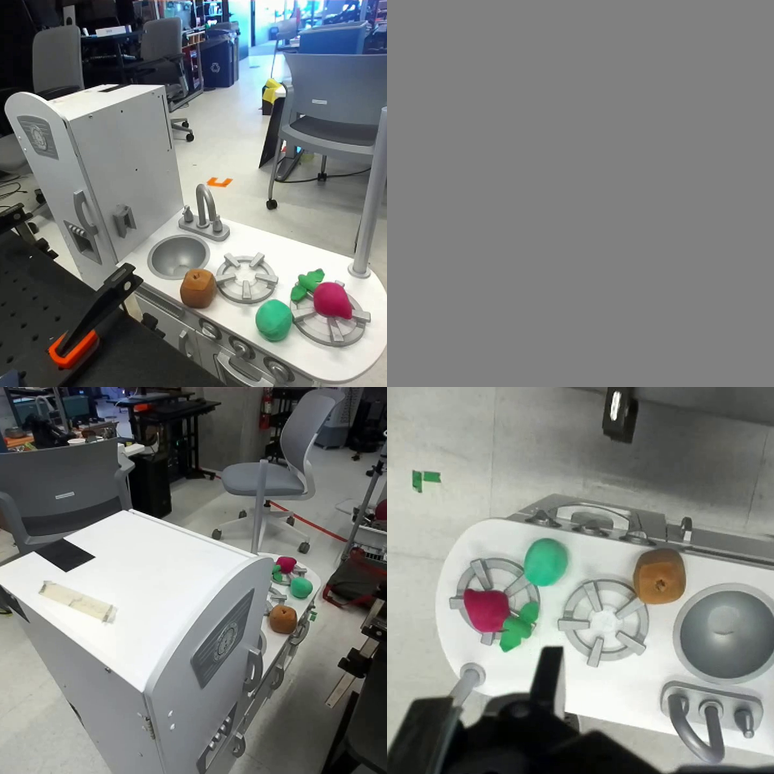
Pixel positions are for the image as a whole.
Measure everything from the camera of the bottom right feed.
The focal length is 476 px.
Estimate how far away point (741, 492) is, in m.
1.09
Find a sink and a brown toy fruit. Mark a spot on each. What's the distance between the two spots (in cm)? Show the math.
Sink: pixel (730, 654), depth ~ 73.5 cm
Brown toy fruit: pixel (659, 578), depth ~ 64.6 cm
Difference in the image plane ~ 16.3 cm
Depth difference = 73.5 - 64.6 = 8.9 cm
Straight-line distance = sqrt(difference in the image plane**2 + depth difference**2) = sqrt(16.3**2 + 8.9**2) = 18.6 cm
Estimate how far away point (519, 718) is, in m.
0.11
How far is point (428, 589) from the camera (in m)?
1.31
